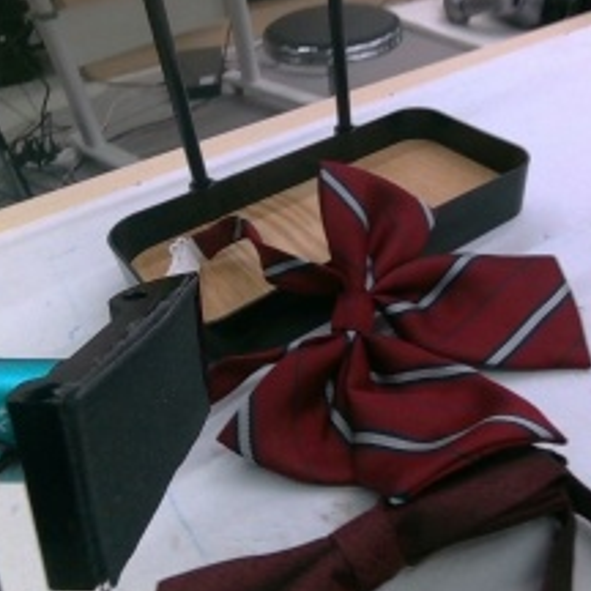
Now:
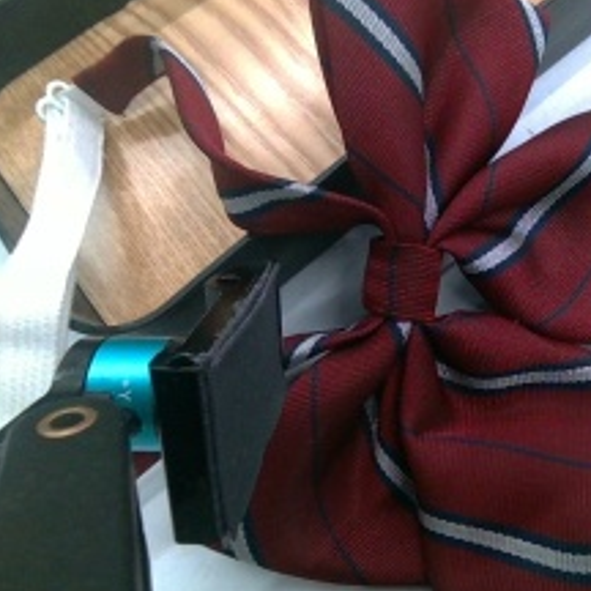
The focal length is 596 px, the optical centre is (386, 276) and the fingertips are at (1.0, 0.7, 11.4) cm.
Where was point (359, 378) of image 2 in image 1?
[324, 357]
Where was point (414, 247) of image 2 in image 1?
[360, 294]
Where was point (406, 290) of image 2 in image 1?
[354, 316]
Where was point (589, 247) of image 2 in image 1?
[457, 312]
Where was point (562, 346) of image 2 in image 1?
[440, 357]
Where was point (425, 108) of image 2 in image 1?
[370, 238]
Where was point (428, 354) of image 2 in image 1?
[363, 349]
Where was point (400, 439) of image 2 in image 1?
[345, 392]
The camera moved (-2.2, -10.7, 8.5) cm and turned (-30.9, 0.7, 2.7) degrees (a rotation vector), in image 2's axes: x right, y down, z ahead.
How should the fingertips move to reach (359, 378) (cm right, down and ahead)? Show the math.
Match in image 1: (324, 357)
Lens distortion: small
Corrected for the turn = (324, 357) rotated by (30.9, -0.7, -2.7) degrees = (307, 24)
Shift in y = 24 - 378 = -354 px
Pixels from centre = 24 - 276 = -252 px
Depth = (focal length * move down - pixels from centre * move ahead) / shift = (596 * (-10.7) - (-252) * 8.5) / (-354) = (-6377.2 - (-2142)) / (-354) = -4235.2 / (-354) = 12.0 cm
Right of the camera = (x - centre x) * depth / focal length = (359 - 386) * 12.0 / 596 = -0.5 cm
Down from the camera = (y - centre y) * depth / focal length = (378 - 276) * 12.0 / 596 = 2.1 cm
From the fingertips = (right, down, depth) - fingertips = (-0.5, 2.1, 12.0) - (1.0, 0.7, 11.4) = (-1.5, 1.4, 0.6) cm
Between the fingers? maybe
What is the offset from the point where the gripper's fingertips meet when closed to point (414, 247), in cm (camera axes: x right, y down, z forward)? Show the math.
Match in image 1: (360, 294)
Lens distortion: small
Corrected for the turn = (360, 294) rotated by (30.9, -0.7, -2.7) degrees = (341, -55)
Shift in y = -55 - 247 = -302 px
Pixels from centre = -55 - 276 = -331 px
Depth = (focal length * move down - pixels from centre * move ahead) / shift = (596 * (-10.7) - (-331) * 8.5) / (-302) = (-6377.2 - (-2813.5)) / (-302) = -3563.7 / (-302) = 11.8 cm
Right of the camera = (x - centre x) * depth / focal length = (414 - 386) * 11.8 / 596 = 0.6 cm
Down from the camera = (y - centre y) * depth / focal length = (247 - 276) * 11.8 / 596 = -0.6 cm
From the fingertips = (right, down, depth) - fingertips = (0.6, -0.6, 11.8) - (1.0, 0.7, 11.4) = (-0.4, -1.3, 0.4) cm
Between the fingers? maybe
